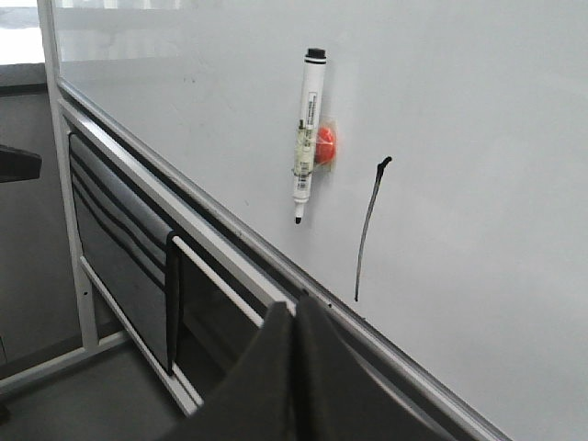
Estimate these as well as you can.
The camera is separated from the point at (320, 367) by 0.08 metres.
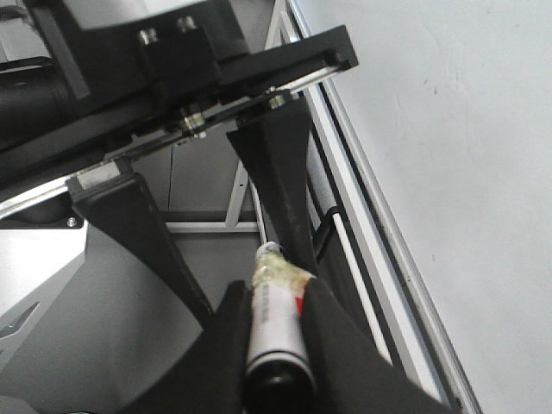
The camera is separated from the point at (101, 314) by 1.10 metres.
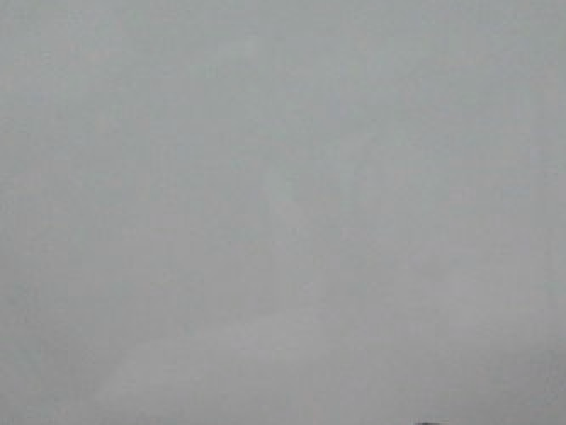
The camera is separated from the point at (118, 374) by 0.34 metres.
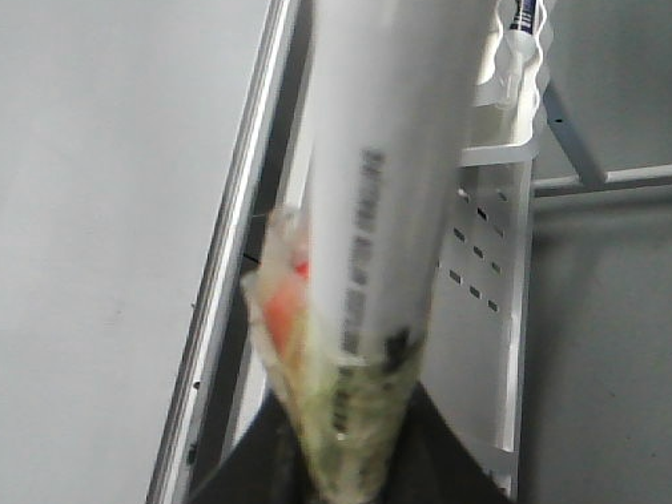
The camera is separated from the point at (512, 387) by 0.63 metres.
